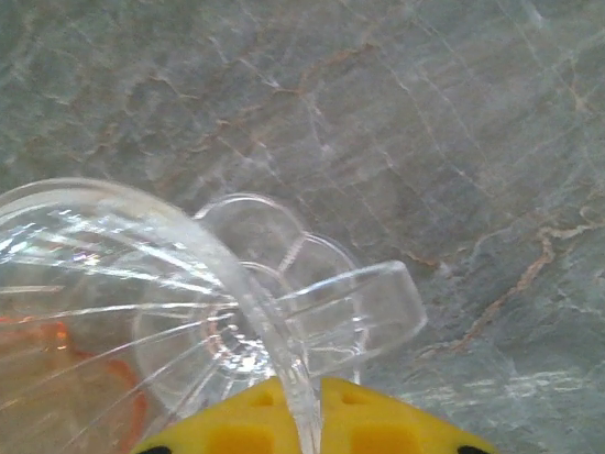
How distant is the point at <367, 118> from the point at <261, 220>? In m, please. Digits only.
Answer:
0.055
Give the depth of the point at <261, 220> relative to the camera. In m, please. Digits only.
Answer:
0.166
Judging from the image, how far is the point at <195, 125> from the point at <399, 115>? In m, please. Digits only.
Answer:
0.079
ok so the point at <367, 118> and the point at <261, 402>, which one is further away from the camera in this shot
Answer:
point at <367, 118>
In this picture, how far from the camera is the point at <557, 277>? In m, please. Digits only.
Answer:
0.138
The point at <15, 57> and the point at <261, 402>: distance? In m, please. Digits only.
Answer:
0.199
